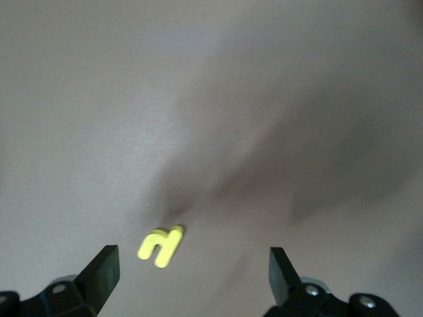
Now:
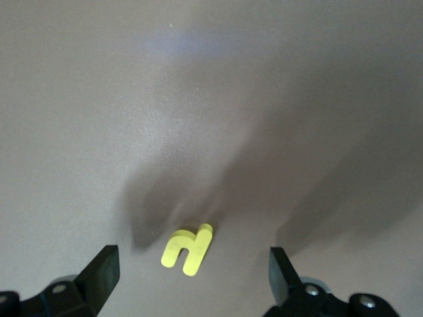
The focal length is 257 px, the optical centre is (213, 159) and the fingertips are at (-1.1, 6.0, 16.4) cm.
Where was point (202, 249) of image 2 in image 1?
[172, 245]
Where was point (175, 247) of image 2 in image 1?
[150, 243]
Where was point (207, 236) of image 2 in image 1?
[177, 235]
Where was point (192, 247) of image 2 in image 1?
[164, 244]
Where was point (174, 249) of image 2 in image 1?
[150, 245]
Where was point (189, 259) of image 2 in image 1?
[161, 253]
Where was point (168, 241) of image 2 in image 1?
[146, 238]
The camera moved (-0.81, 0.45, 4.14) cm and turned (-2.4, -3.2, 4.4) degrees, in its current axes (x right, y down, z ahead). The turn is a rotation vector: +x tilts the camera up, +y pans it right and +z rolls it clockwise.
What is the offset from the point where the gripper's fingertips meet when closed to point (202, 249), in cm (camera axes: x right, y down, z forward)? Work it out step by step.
Match in image 1: (172, 245)
Lens distortion: small
With the camera's turn undone = (172, 245) rotated by (2.4, 3.2, -4.4) degrees = (193, 235)
Parallax in y = 235 - 249 = -14 px
Pixels from centre = 235 - 159 = 76 px
Depth = (focal length · move down - pixels from centre · move ahead) / parallax = (257 · 0.45 - 76 · 4.14) / (-14) = (115.65 - 314.64) / (-14) = -198.99 / (-14) = 14.2 cm
Right of the camera = (x - centre x) · depth / focal length = (202 - 213) · 14.2 / 257 = -0.6 cm
Down from the camera = (y - centre y) · depth / focal length = (249 - 159) · 14.2 / 257 = 5.0 cm
Offset = (right, down, depth) - fingertips = (-0.6, 5.0, 14.2) - (-1.1, 6.0, 16.4) = (0.5, -1.0, -2.2) cm
Between the fingers? maybe
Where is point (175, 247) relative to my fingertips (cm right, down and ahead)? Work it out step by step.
Match in image 1: (150, 243)
Lens distortion: small
With the camera's turn undone = (150, 243) rotated by (2.4, 3.2, -4.4) degrees = (172, 234)
Parallax in y = 234 - 247 = -13 px
Pixels from centre = 234 - 159 = 75 px
Depth = (focal length · move down - pixels from centre · move ahead) / parallax = (257 · 0.45 - 75 · 4.14) / (-13) = (115.65 - 310.5) / (-13) = -194.85 / (-13) = 15.0 cm
Right of the camera = (x - centre x) · depth / focal length = (175 - 213) · 15.0 / 257 = -2.2 cm
Down from the camera = (y - centre y) · depth / focal length = (247 - 159) · 15.0 / 257 = 5.1 cm
Offset = (right, down, depth) - fingertips = (-2.2, 5.1, 15.0) - (-1.1, 6.0, 16.4) = (-1.1, -0.9, -1.4) cm
Between the fingers? maybe
